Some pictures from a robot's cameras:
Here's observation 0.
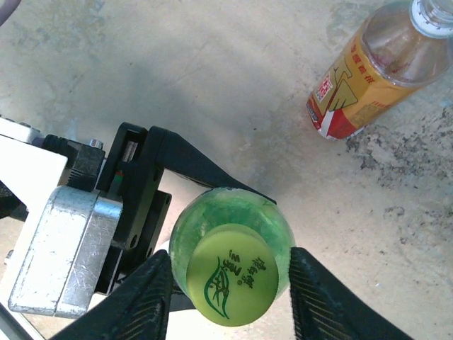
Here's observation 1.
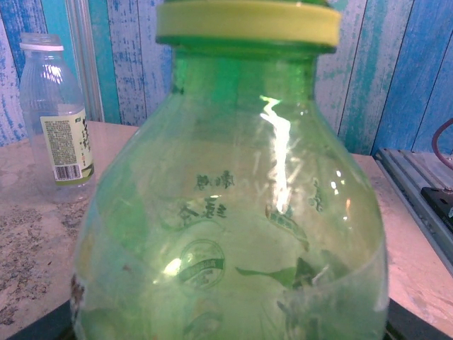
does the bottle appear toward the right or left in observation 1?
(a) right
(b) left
b

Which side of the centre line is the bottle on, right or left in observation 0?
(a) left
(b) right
b

